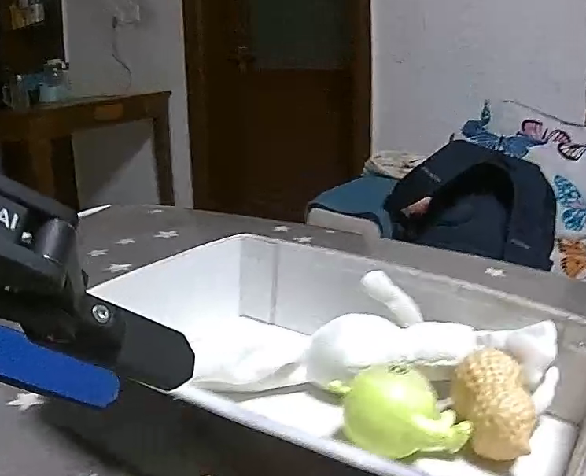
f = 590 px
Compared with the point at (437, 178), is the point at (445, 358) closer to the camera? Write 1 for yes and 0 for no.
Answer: 1
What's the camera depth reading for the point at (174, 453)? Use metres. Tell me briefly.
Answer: Looking through the camera, the point at (174, 453) is about 0.24 meters away.
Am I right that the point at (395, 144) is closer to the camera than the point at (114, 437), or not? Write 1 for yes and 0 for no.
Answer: 0
